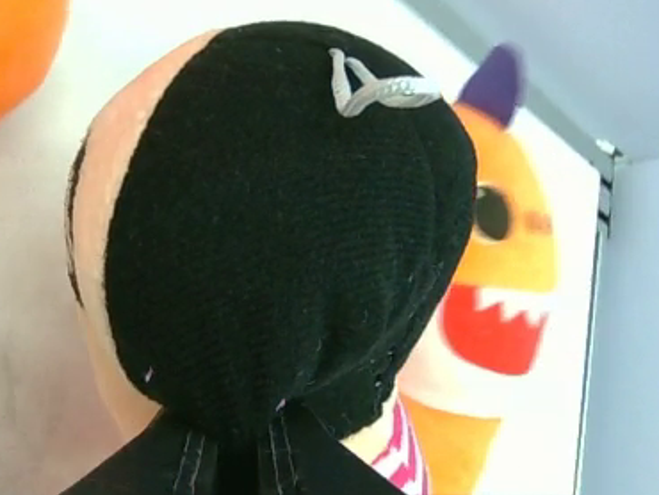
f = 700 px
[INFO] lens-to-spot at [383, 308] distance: 116 mm
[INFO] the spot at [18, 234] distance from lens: 240 mm
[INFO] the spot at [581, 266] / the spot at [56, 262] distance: 411 mm
